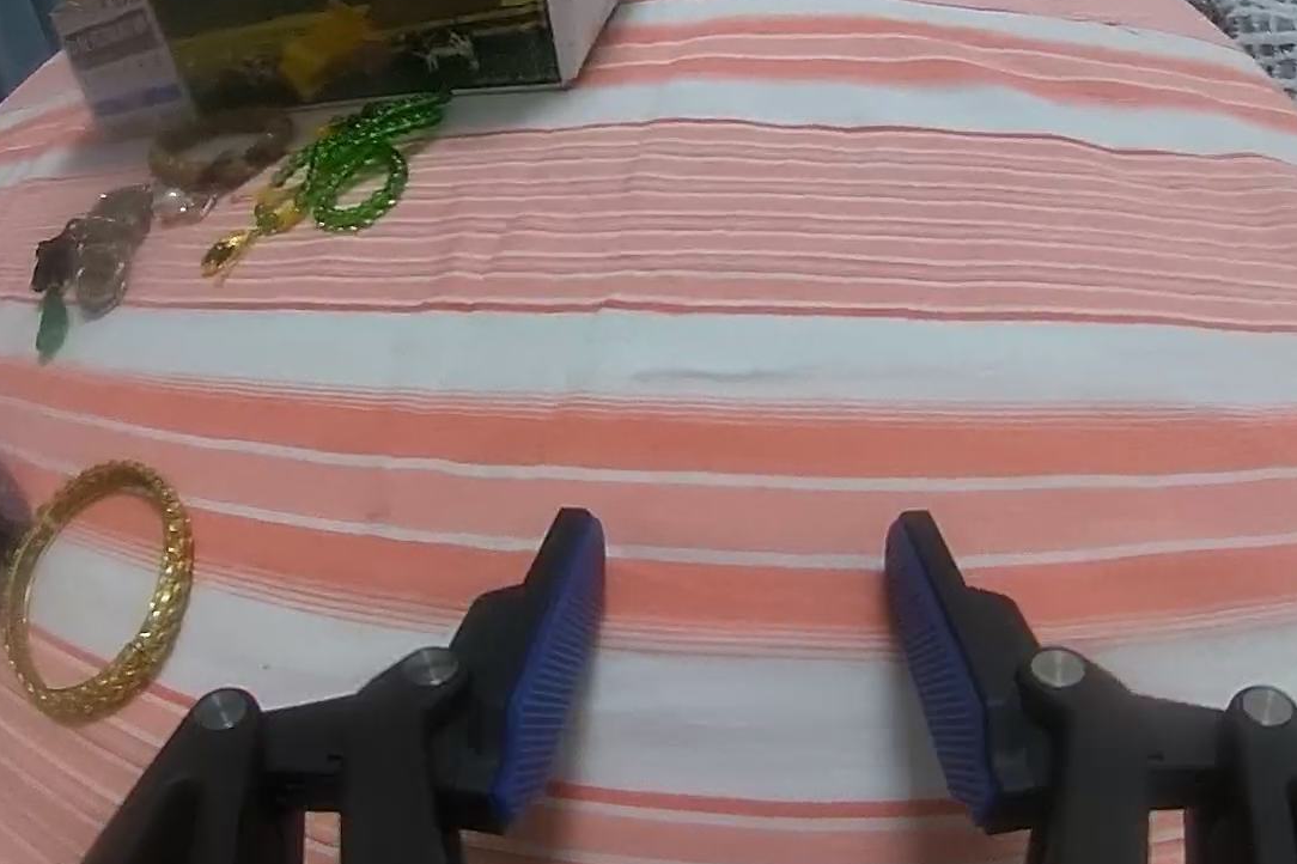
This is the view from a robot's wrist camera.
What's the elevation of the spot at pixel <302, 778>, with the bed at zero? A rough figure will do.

roughly 45 millimeters

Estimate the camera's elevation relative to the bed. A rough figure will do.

roughly 122 millimeters

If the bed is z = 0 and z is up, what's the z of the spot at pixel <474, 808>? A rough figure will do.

roughly 43 millimeters

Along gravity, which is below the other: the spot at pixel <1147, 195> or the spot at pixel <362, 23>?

the spot at pixel <1147, 195>

